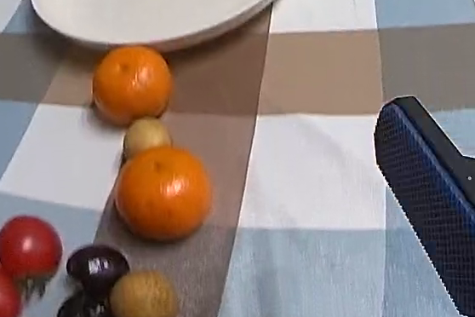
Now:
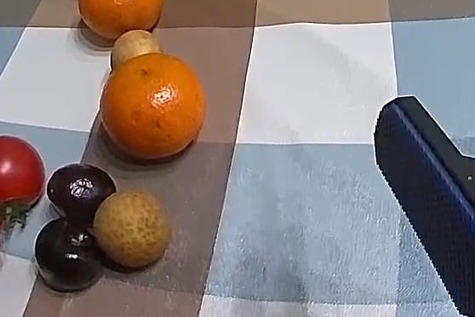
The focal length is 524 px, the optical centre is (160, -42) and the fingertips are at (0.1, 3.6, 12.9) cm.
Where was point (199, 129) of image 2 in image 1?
[206, 213]
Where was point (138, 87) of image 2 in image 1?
[151, 178]
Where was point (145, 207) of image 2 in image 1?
[158, 285]
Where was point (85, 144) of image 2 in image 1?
[98, 221]
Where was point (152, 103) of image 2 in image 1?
[165, 194]
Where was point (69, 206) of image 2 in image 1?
[86, 280]
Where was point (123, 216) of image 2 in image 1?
[137, 294]
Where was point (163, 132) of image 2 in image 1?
[173, 218]
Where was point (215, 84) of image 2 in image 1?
[220, 171]
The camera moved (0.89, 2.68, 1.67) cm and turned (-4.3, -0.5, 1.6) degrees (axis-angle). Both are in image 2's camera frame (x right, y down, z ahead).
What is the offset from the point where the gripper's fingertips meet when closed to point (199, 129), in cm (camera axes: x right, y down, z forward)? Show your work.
Match in image 1: (206, 213)
Lens distortion: too large to triangulate
Estimated depth ≈ 19.1 cm
Right of the camera ≈ 1.5 cm
Down from the camera ≈ 6.5 cm
From the fingertips = (right, down, depth) - fingertips = (1.5, 6.5, 19.1) - (0.1, 3.6, 12.9) = (1.4, 2.9, 6.2) cm
Between the fingers? no
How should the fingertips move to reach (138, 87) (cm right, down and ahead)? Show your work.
Match in image 1: (151, 178)
Lens distortion: too large to triangulate
Estimated depth ≈ 18.8 cm
Right of the camera = (x - centre x) · depth / focal length = (138 - 160) · 18.8 / 524 = -0.8 cm
Down from the camera = (y - centre y) · depth / focal length = (87 - (-42)) · 18.8 / 524 = 4.6 cm
From the fingertips = (right, down, depth) - fingertips = (-0.8, 4.6, 18.8) - (0.1, 3.6, 12.9) = (-0.9, 1.0, 5.9) cm
Between the fingers? no
